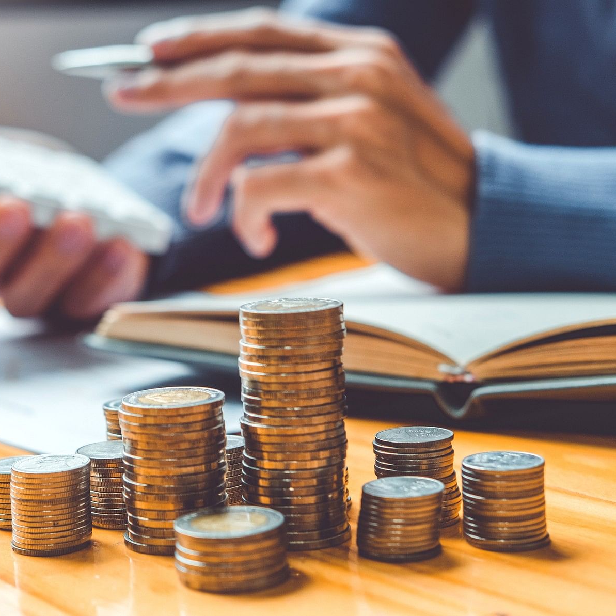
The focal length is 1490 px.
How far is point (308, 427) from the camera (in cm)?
35.0
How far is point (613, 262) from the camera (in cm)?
51.8
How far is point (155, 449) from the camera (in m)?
0.350
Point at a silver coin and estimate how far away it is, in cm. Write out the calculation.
Location: (229, 522)
Endpoints: (174, 526), (284, 519)
Size in the image = sqrt((284 - 174)^2 + (526 - 519)^2) = 110 px
True size: about 2.5 cm
Depth = focal length * true size / size in the image = 1490 * 2.5 / 110 = 33.9 cm
